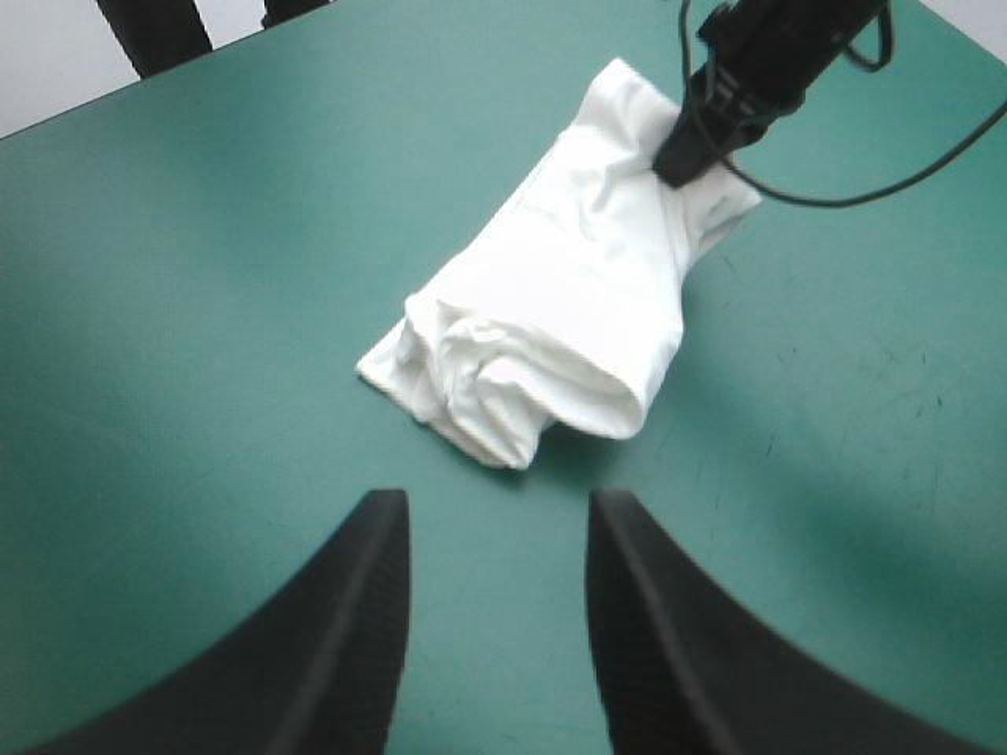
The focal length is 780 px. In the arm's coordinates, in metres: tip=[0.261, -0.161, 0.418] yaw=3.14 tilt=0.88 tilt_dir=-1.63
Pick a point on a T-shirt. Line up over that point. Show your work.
T-shirt: at (551, 315)
Spot straight below the gripper: (469, 713)
Error right in the picture ~ 0.047 m
Error up in the picture ~ 0.193 m
Picture right, in the arm's axes = (cos(yaw), sin(yaw)) = (cos(3.14), sin(3.14)) = (-1.000, 0.002)
Picture up, in the arm's axes = (-sin(yaw), cos(yaw)) = (-0.002, -1.000)
Move = error right * picture right + error up * picture up = 0.047 * (-1.000, 0.002) + 0.193 * (-0.002, -1.000) = (-0.047, -0.193) m
New position = tip + move = (0.261, -0.161) + (-0.047, -0.193) = (0.214, -0.354) m
Length of the move = sqrt((-0.047)**2 + (-0.193)**2) = 0.199 m
Lined up before moving (within 0.02 m)? 0.199 >= 0.02, so no
